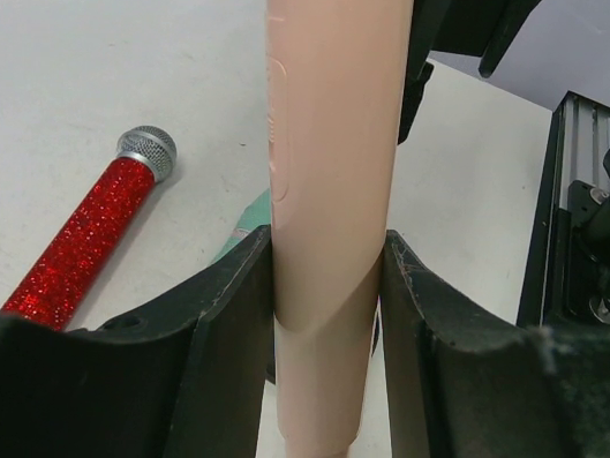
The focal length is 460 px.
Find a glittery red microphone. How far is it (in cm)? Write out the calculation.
Pixel: (49, 295)
Edges: (72, 214), (117, 245)
Size in the image = sqrt((117 - 72)^2 + (245 - 214)^2) = 55 px
Physical size: about 3.9 cm
Distance from the camera = focal length * physical size / size in the image = 460 * 3.9 / 55 = 32.6 cm
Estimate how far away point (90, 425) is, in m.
0.046
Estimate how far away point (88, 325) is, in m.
0.320
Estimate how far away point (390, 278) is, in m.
0.111
